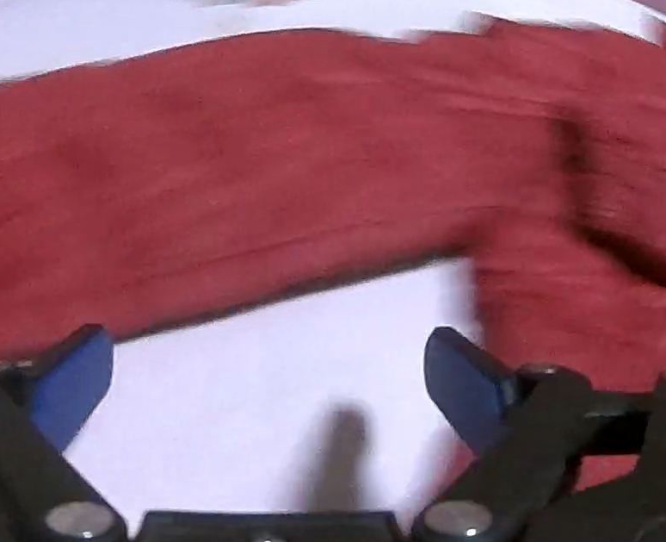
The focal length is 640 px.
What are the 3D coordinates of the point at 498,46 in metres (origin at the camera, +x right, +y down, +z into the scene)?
(0.092, -0.119, 0.321)

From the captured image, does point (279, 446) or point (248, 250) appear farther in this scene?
point (248, 250)

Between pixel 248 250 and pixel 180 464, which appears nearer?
pixel 180 464

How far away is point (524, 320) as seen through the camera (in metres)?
0.21

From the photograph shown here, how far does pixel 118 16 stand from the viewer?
1.001ft

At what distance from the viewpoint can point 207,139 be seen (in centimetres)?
22.7

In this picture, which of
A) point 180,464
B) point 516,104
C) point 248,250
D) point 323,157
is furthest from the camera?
point 516,104

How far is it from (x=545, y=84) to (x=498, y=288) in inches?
5.62

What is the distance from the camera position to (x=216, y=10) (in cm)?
33.1

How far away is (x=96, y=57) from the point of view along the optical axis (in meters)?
0.28

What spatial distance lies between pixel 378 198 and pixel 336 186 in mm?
15

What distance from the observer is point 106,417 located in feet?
0.54

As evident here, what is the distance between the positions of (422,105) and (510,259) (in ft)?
0.27

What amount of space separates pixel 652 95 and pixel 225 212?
259 millimetres

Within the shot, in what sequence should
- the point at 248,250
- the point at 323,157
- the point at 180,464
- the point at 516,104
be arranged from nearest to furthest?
the point at 180,464 → the point at 248,250 → the point at 323,157 → the point at 516,104

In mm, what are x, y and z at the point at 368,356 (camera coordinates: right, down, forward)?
(11, 27, 199)

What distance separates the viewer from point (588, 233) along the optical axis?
9.43 inches

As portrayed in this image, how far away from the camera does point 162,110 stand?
0.771ft

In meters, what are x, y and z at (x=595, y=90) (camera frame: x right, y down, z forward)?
(0.144, -0.093, 0.314)

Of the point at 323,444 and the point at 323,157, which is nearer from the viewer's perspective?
the point at 323,444

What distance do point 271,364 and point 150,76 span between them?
0.14m

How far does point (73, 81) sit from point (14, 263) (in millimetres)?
100

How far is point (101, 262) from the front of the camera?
18.6 centimetres
